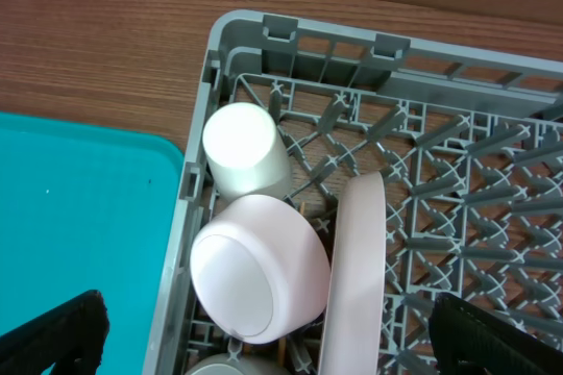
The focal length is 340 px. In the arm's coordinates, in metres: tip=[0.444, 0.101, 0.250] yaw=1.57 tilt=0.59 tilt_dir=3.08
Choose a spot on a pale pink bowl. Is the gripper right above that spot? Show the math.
Pale pink bowl: at (259, 266)
Going straight down, the gripper lands at: (258, 267)
Error right in the image ≈ 0.000 m
Error up in the image ≈ 0.001 m
Image right, in the arm's axes = (cos(yaw), sin(yaw)) = (cos(1.57), sin(1.57)) = (0.001, 1.000)
Image up, in the arm's axes = (-sin(yaw), cos(yaw)) = (-1.000, 0.001)
Move = error right · image right + error up · image up = 0.000 · (0.001, 1.000) + 0.001 · (-1.000, 0.001) = (-0.001, 0.000) m
New position = tip + move = (0.444, 0.101) + (-0.001, 0.000) = (0.443, 0.101) m
Length of the move = √((-0.001)² + 0.000²) = 0.001 m
Lined up (within 0.02 m)? 0.001 < 0.02, so yes
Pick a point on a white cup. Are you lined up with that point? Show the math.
White cup: at (242, 149)
Going straight down, the gripper lands at: (258, 267)
Error right in the image ≈ -0.013 m
Error up in the image ≈ 0.088 m
Image right, in the arm's axes = (cos(yaw), sin(yaw)) = (cos(1.57), sin(1.57)) = (0.001, 1.000)
Image up, in the arm's axes = (-sin(yaw), cos(yaw)) = (-1.000, 0.001)
Move = error right · image right + error up · image up = -0.013 · (0.001, 1.000) + 0.088 · (-1.000, 0.001) = (-0.088, -0.013) m
New position = tip + move = (0.444, 0.101) + (-0.088, -0.013) = (0.356, 0.088) m
Length of the move = √((-0.088)² + (-0.013)²) = 0.089 m
Lined up (within 0.02 m)? 0.089 ≥ 0.02, so no
